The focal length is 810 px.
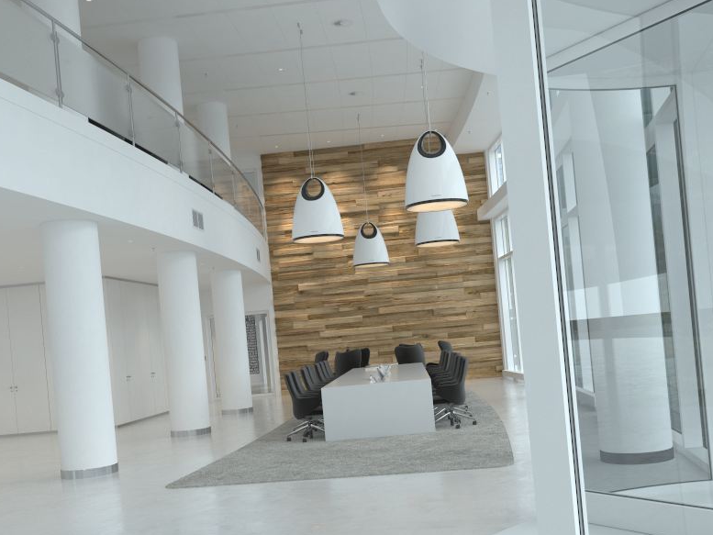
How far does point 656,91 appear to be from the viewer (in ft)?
7.91

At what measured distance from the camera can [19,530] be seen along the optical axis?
6836 millimetres

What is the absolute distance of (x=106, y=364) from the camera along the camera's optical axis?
1006 centimetres

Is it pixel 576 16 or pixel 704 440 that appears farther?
pixel 576 16

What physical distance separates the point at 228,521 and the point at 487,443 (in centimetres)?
386

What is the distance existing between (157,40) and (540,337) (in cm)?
1267

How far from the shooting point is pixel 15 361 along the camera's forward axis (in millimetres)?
16817

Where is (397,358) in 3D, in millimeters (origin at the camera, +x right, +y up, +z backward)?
(917, -2016, -17926)

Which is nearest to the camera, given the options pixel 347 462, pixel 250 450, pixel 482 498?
pixel 482 498

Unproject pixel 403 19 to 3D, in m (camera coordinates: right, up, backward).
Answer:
(0.27, 1.39, -4.68)

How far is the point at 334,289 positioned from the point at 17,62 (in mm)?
14457

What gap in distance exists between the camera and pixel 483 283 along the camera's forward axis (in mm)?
22103

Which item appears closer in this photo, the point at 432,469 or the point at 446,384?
the point at 432,469

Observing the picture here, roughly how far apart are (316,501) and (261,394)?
1591cm

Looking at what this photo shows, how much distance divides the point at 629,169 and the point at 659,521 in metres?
1.07

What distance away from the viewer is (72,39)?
33.8 ft

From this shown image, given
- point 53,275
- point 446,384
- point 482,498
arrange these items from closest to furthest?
1. point 482,498
2. point 53,275
3. point 446,384

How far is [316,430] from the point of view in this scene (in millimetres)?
12244

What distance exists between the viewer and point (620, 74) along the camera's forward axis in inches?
98.0

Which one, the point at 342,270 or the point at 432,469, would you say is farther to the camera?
the point at 342,270

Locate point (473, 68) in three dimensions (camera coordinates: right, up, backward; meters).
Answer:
(0.80, 1.35, -5.63)

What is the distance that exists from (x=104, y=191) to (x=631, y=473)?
864cm

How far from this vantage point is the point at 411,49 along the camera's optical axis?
15.6m
